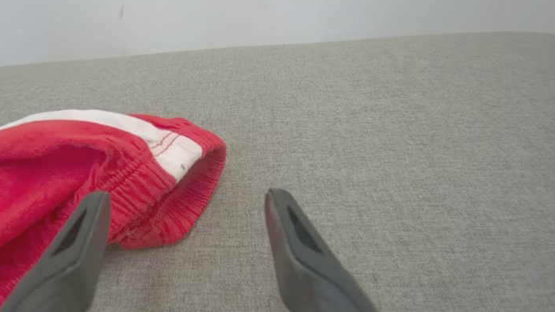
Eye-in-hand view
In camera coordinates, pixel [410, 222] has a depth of 18.9 centimetres.
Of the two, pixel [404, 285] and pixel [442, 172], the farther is pixel [442, 172].
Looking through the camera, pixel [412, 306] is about 15.5 centimetres away.
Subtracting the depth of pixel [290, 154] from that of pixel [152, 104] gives 4.4 centimetres.
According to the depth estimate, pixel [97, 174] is 14.3 centimetres from the camera.
